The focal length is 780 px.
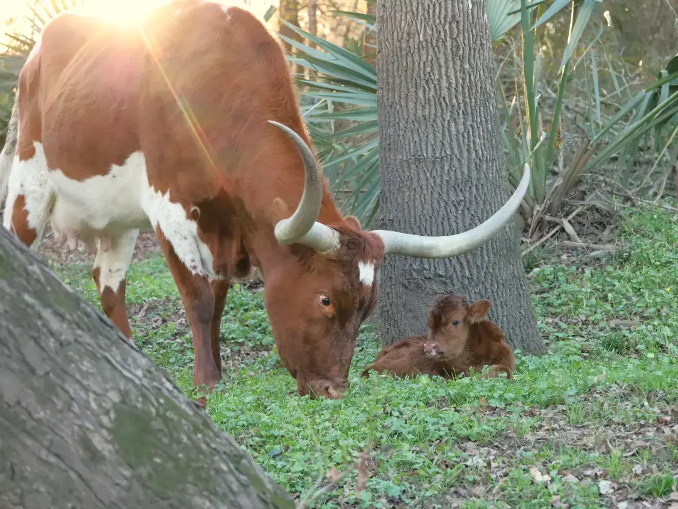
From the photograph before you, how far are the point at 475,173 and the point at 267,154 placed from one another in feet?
5.88

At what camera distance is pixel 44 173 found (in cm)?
673

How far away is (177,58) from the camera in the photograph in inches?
219

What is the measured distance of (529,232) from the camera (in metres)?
8.57

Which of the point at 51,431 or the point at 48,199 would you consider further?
the point at 48,199

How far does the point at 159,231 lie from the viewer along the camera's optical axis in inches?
220

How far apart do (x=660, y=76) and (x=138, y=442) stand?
23.9 ft

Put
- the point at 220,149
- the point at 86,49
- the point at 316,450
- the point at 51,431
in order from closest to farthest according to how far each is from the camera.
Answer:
1. the point at 51,431
2. the point at 316,450
3. the point at 220,149
4. the point at 86,49

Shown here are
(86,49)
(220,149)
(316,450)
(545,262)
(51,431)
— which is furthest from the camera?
(545,262)

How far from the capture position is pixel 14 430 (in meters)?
1.86

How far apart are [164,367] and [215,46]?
274 cm

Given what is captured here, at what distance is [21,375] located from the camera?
189 centimetres

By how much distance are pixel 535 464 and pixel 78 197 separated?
4577 millimetres

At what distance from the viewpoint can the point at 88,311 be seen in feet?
6.86

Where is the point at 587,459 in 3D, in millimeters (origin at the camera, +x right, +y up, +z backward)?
(1038, -855, -3252)

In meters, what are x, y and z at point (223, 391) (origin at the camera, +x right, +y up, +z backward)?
(-0.76, -0.91, -5.18)

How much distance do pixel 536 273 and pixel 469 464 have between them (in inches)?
200

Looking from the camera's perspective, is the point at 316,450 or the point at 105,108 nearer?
the point at 316,450

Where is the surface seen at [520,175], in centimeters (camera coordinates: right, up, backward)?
(188, 82, -809)

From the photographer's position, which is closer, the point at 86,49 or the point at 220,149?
the point at 220,149

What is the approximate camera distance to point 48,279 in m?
2.05

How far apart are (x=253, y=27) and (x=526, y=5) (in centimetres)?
223

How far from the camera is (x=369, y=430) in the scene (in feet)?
11.7
